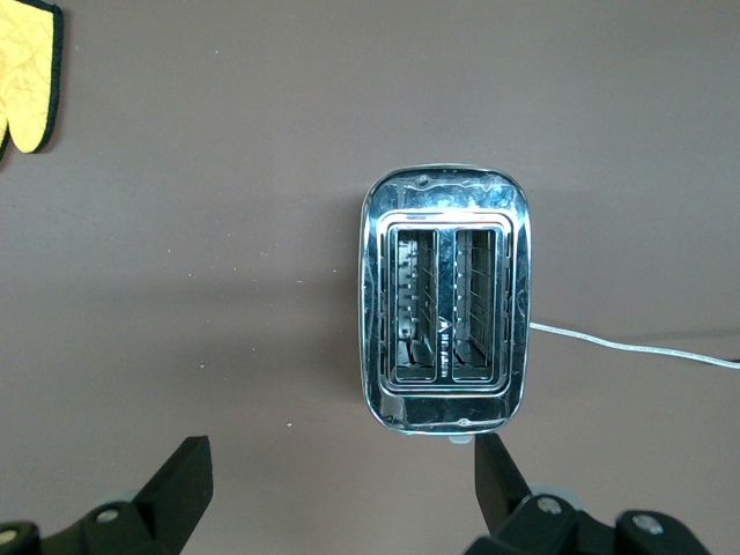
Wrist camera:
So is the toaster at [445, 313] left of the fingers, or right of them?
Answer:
right
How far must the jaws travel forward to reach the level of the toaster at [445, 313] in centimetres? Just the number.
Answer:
24.4
